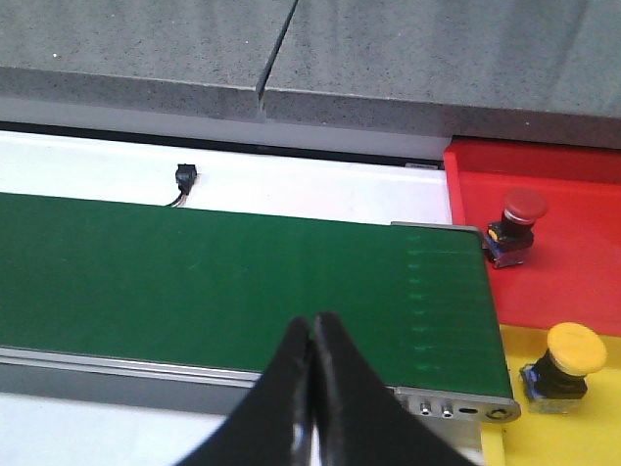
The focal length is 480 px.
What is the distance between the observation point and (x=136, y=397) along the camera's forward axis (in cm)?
36.4

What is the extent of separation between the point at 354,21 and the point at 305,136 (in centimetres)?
19.9

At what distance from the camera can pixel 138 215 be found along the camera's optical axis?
1.372ft

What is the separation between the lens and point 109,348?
0.33 m

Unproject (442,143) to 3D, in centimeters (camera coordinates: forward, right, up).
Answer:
(56.2, 15.3, 10.5)

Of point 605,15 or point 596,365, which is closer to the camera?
point 596,365

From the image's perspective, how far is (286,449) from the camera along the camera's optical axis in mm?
65

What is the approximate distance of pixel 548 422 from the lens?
37.4 cm

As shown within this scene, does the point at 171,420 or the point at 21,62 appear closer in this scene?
the point at 171,420

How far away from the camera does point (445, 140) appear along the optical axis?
0.56 meters

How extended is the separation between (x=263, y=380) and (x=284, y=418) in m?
0.01

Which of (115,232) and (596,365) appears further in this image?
(115,232)

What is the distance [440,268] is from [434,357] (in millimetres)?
80

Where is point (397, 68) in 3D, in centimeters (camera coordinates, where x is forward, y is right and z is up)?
(56.2, 10.1, 19.3)

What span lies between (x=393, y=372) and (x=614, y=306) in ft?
0.83

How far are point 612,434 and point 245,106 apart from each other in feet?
1.48

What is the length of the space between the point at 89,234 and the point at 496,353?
330mm

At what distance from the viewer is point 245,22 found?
0.64m

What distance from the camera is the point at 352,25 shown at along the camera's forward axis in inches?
25.25

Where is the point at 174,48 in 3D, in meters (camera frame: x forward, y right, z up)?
(0.580, -0.164, 0.223)

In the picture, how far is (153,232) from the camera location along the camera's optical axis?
1.334 feet

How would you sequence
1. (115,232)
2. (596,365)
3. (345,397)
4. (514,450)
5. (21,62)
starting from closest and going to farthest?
(345,397) → (596,365) → (514,450) → (115,232) → (21,62)

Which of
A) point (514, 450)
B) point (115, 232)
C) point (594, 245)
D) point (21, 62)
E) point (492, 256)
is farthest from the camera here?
point (21, 62)
